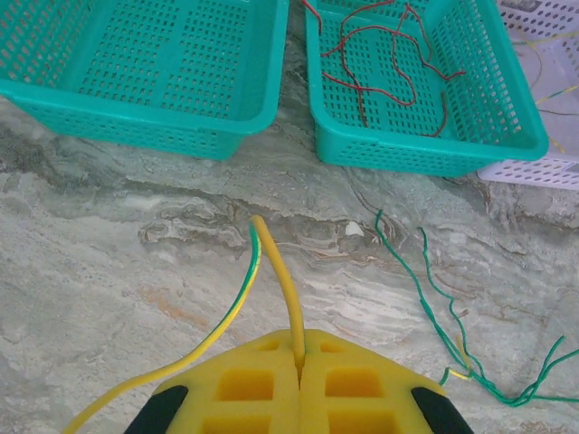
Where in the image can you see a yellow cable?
(285, 286)

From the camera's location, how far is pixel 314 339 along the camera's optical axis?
8.4 centimetres

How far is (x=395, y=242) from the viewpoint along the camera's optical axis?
0.405m

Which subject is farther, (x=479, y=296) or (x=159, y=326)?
(x=479, y=296)

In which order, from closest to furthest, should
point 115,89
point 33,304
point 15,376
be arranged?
point 15,376 → point 33,304 → point 115,89

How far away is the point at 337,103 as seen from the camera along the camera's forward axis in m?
0.469

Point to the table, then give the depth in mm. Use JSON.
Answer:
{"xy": [109, 270], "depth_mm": 328}

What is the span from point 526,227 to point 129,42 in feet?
1.832

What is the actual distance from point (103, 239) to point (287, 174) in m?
0.203

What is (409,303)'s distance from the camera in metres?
0.377

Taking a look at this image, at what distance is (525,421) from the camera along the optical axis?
1.150ft

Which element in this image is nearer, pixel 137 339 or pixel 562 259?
pixel 137 339

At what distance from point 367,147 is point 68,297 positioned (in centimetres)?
31.6

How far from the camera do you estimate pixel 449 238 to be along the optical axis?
423mm

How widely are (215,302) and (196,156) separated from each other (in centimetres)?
16.3

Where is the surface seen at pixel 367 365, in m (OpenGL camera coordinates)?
(0.015, -0.030, -0.071)

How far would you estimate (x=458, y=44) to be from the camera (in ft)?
1.611

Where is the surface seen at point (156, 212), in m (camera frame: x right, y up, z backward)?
(-0.140, 0.006, -0.361)

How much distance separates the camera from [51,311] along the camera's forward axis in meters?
0.304
